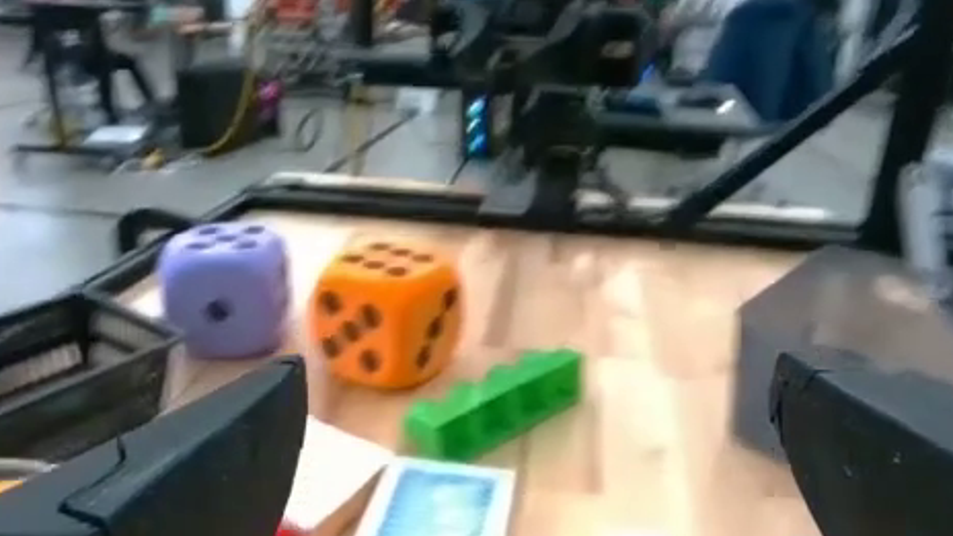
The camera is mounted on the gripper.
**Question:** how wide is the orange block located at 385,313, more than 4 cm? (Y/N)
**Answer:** Y

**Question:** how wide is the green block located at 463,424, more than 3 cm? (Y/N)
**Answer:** Y

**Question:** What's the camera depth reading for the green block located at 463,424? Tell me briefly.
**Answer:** The camera is 37.2 cm from the green block located at 463,424.

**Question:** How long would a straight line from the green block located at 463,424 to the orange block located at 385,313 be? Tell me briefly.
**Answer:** My estimate is 9.1 cm.

